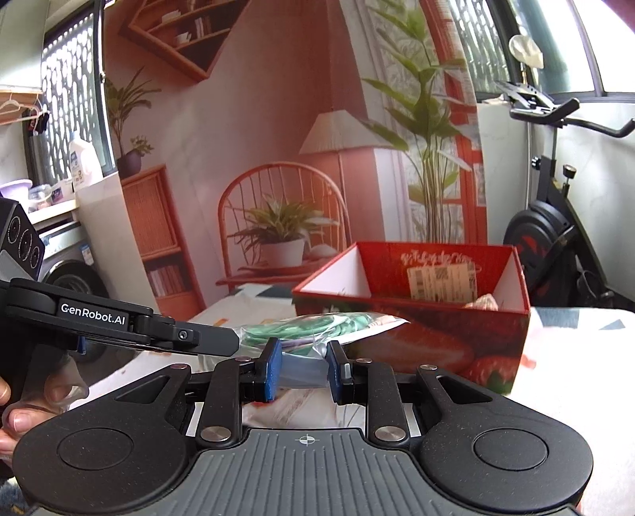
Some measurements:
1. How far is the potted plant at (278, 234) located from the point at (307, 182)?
0.189 m.
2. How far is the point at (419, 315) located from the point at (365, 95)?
0.742 m.
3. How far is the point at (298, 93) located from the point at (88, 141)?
1.348 m.
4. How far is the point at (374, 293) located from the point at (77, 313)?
0.545 m.
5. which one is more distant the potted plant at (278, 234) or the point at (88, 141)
The point at (88, 141).
